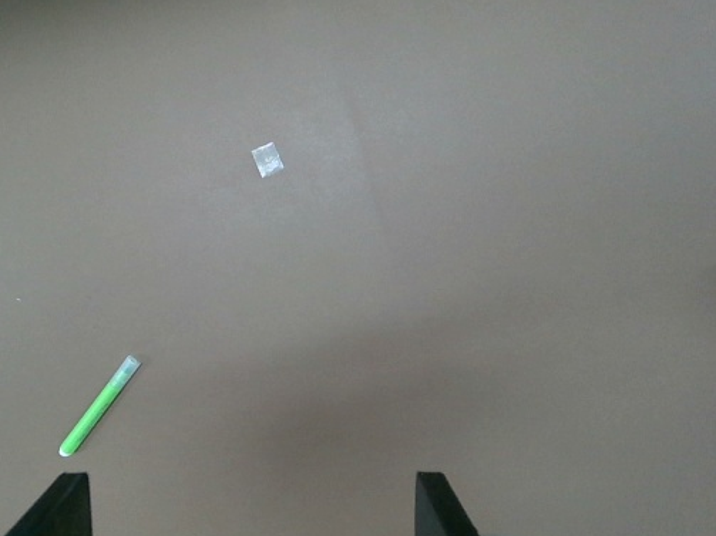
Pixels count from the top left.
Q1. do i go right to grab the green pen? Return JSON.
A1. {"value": false}

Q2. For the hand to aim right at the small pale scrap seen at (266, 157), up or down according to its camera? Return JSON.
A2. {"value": "up"}

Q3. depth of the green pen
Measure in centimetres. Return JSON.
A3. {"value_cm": 58.1}

